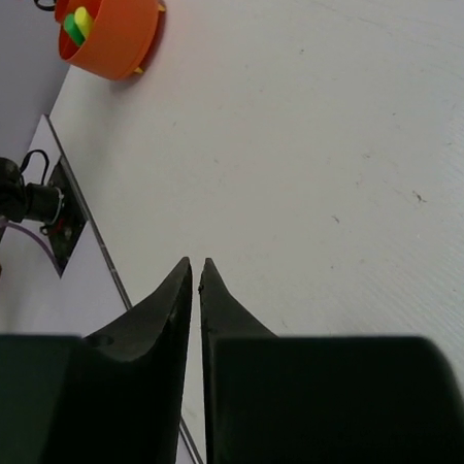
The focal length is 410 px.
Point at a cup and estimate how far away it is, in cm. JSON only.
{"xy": [116, 31], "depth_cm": 52.0}
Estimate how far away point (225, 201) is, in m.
0.407
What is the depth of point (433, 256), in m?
0.253
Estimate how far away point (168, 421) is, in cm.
7.1
